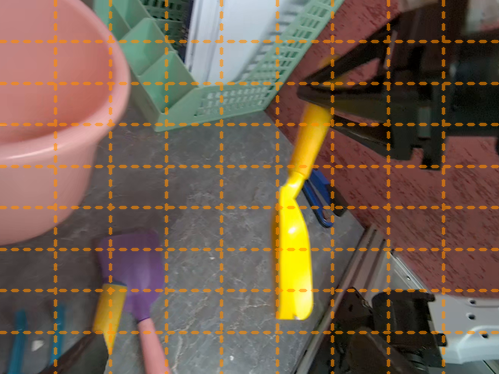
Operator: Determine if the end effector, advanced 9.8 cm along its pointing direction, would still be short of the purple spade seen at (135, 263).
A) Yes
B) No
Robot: A) Yes
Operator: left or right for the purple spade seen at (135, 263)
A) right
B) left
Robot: B) left
